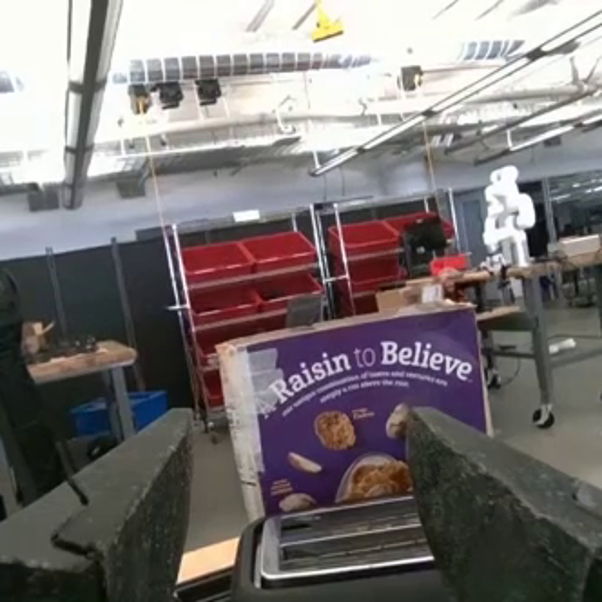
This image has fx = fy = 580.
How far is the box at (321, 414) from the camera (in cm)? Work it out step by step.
Physical size: about 20.6 cm
Endpoints: (231, 431), (483, 386)
Apparent size = sqrt((483 - 231)^2 + (431 - 386)^2) = 256 px
Depth = focal length * physical size / apparent size = 580 * 20.6 / 256 = 46.7 cm
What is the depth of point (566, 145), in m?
5.181
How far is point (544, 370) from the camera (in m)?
3.302
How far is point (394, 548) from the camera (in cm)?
34.7
